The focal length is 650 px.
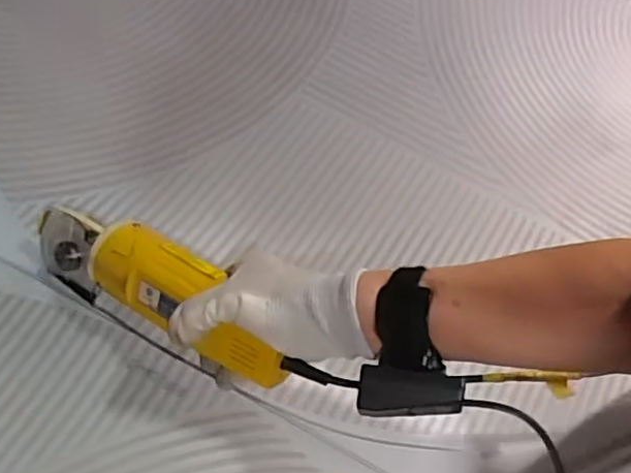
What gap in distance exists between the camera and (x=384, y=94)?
74.9cm

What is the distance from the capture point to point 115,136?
0.682 meters

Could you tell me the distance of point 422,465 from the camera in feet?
1.653

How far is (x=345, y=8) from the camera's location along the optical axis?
0.797 metres

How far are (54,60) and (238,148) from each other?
0.607 ft

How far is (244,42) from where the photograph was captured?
0.766 metres

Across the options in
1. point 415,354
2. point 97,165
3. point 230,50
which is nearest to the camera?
point 415,354

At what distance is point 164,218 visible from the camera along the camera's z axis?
25.18 inches

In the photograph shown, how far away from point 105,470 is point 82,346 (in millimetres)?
101

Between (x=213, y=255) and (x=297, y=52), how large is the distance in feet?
0.910

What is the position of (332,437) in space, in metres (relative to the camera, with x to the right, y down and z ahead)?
(0.013, 0.162, 0.509)

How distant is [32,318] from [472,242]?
15.34 inches

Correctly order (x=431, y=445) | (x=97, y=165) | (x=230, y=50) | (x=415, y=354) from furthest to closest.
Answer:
(x=230, y=50), (x=97, y=165), (x=431, y=445), (x=415, y=354)

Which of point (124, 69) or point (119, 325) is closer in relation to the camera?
point (119, 325)

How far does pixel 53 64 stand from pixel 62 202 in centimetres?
15.3

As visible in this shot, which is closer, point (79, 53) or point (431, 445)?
point (431, 445)

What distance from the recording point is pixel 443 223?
2.117 ft

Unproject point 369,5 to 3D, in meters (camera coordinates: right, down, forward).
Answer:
(0.069, -0.267, 0.807)

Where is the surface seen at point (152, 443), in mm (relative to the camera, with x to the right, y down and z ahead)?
(-123, 161, 507)

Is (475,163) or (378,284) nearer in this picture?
(378,284)

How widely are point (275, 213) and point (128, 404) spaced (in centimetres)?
22.7

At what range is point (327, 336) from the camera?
441mm

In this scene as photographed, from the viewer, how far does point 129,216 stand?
63.2 cm
